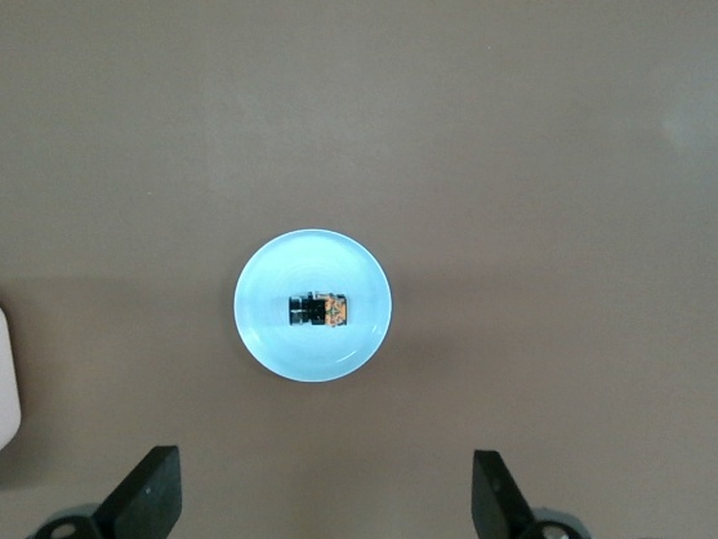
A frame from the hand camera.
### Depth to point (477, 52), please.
The camera is separated from point (477, 52) by 57.8 cm.

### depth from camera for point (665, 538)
The distance from the camera to point (665, 538) comes out to 69.9 cm.

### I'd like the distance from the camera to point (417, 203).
Point (417, 203) is at a depth of 59.9 cm.

